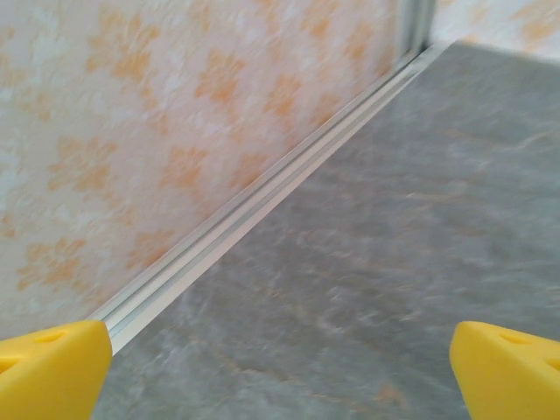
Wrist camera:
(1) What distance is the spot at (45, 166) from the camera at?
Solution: Maybe 24.4 centimetres.
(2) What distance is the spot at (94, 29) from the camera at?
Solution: Maybe 22.4 centimetres.
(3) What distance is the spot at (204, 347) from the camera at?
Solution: Maybe 26.0 centimetres.
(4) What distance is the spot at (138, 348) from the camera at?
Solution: Maybe 26.7 centimetres.
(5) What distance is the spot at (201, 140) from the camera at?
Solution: Maybe 33.4 centimetres.
